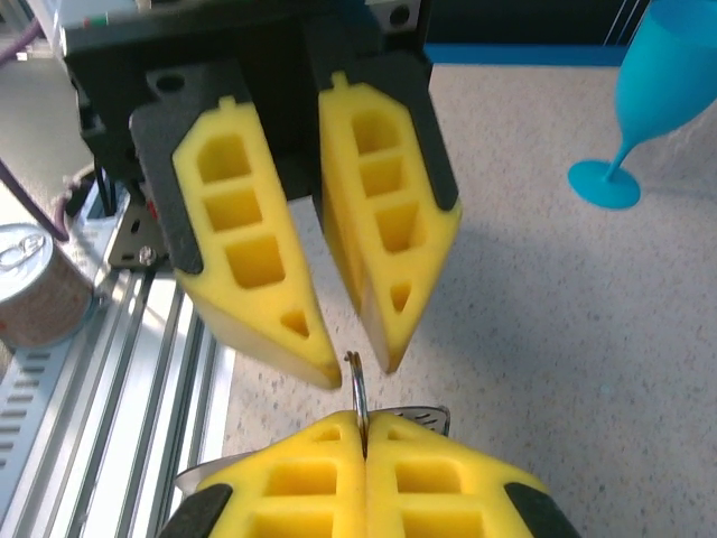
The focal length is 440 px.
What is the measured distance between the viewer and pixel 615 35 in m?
0.642

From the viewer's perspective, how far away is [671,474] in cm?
29.5

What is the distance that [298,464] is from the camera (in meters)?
0.071

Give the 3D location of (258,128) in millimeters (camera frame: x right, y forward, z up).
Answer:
(-23, 97, 32)

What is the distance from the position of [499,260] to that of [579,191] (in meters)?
0.137

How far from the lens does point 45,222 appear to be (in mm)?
306

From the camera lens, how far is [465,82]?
56.7 cm

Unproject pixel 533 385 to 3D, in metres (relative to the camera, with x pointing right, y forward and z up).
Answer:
(0.131, 0.329, -0.084)

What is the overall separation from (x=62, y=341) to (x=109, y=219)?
129mm

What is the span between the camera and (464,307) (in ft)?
1.205

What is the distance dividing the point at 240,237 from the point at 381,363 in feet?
0.145

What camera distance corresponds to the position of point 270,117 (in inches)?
4.89

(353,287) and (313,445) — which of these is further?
(353,287)

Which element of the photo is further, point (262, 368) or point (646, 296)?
point (646, 296)

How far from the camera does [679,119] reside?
358 mm

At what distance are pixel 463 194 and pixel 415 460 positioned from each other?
0.402m

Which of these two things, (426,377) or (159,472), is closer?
(159,472)

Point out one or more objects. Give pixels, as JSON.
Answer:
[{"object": "thin silver metal ring", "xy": [360, 392]}]
